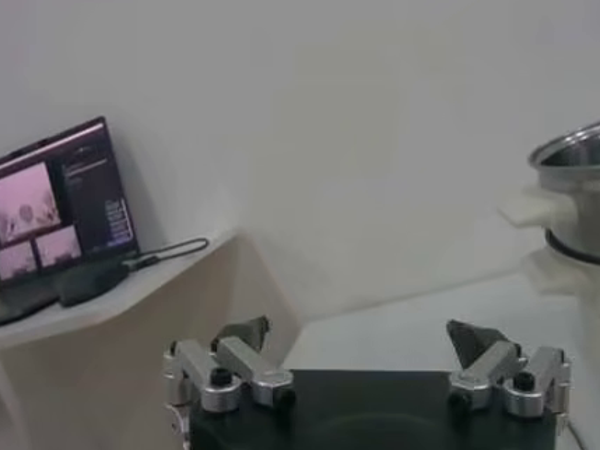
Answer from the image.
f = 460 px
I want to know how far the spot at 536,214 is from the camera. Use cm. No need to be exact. 34cm, roughly.
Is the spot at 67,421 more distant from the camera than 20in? yep
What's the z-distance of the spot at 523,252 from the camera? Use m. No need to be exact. Estimated at 0.69m.
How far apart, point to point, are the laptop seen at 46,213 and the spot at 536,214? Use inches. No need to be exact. I'd say 36in.
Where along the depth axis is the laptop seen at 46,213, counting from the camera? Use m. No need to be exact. Close to 0.94m.
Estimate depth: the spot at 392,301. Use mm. Maybe 778mm.
